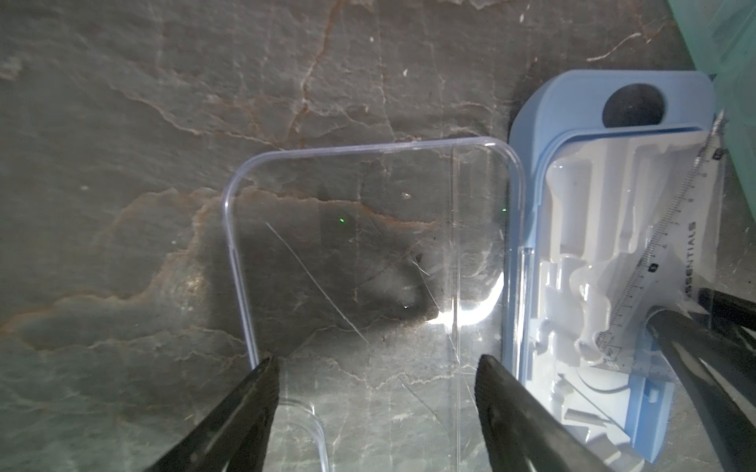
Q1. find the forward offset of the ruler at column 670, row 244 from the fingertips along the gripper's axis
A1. ~36 millimetres

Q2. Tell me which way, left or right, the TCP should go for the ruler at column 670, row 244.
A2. Right

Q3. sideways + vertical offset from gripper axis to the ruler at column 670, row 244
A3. 127 millimetres right, 30 millimetres up

